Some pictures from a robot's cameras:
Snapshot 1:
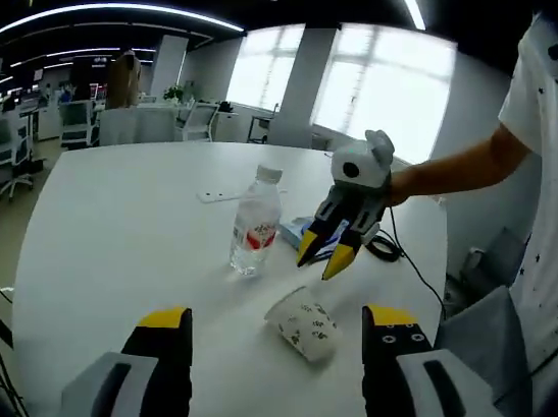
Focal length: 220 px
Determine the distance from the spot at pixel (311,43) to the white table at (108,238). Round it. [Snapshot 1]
~3.7 m
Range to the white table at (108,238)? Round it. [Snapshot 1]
~0.3 m
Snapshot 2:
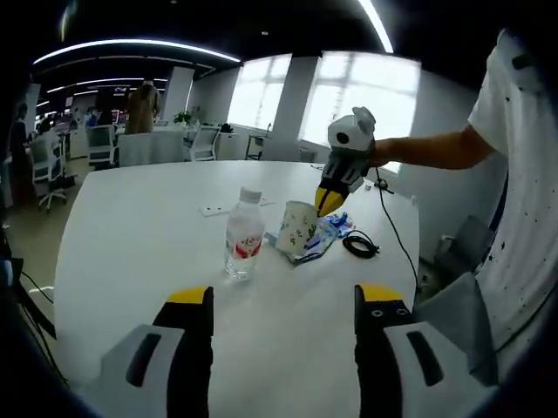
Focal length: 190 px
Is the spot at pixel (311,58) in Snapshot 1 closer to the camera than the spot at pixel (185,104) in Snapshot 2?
yes
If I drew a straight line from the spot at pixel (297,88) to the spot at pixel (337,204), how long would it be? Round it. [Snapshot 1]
~3.3 m
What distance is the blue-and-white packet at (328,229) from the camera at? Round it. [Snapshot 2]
~0.6 m
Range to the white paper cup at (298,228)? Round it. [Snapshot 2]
~0.3 m
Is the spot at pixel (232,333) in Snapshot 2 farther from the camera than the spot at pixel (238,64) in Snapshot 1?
no
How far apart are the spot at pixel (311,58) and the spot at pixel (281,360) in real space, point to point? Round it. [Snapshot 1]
~3.6 m
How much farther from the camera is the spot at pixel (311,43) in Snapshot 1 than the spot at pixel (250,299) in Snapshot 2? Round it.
2.4 m
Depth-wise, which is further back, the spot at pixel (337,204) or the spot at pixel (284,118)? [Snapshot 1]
the spot at pixel (284,118)
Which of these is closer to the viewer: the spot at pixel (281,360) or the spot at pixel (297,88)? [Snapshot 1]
the spot at pixel (281,360)
